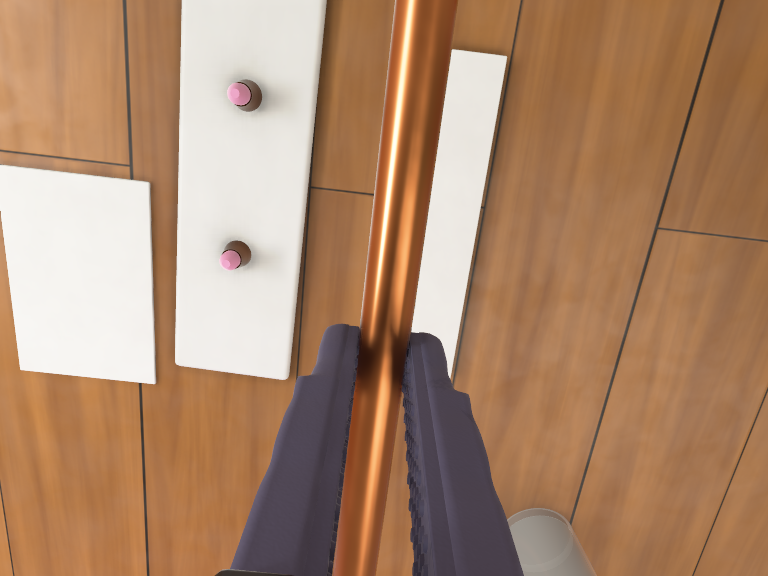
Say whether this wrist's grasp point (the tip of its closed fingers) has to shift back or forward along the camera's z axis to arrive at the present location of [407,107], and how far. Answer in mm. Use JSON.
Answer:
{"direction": "back", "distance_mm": 38}

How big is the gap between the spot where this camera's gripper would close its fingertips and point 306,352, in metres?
0.282

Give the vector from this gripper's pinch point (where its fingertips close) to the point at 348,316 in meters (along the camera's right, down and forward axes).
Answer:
(-0.030, 0.003, 0.260)

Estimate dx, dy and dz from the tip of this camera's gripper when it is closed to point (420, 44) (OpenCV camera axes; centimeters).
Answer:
(1.0, -8.2, -4.3)

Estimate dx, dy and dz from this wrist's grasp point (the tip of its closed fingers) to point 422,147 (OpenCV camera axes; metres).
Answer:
(0.011, -0.058, -0.035)

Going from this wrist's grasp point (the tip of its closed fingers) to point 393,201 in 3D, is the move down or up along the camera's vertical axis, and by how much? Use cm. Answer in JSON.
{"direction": "up", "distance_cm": 4.5}

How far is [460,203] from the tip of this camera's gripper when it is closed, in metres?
0.245

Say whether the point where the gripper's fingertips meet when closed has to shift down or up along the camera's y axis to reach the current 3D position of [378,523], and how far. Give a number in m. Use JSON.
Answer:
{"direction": "down", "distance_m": 0.061}

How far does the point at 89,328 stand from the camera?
43.0 cm

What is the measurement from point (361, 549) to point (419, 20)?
0.543 feet

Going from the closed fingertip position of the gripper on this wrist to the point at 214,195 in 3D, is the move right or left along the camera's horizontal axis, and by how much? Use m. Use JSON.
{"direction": "left", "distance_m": 0.130}

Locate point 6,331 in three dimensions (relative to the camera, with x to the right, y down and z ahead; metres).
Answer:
(-0.329, 0.038, 0.434)

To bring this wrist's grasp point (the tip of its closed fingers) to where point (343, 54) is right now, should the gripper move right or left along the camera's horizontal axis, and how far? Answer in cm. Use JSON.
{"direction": "left", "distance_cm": 2.9}

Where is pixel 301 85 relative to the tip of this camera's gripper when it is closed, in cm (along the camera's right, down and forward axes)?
(-5.9, -16.8, 19.3)

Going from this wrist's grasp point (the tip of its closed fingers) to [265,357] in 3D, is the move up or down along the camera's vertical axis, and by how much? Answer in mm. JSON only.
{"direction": "down", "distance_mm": 39}

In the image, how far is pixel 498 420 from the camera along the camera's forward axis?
45.8cm

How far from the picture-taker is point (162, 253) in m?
0.411

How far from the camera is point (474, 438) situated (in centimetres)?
10.9
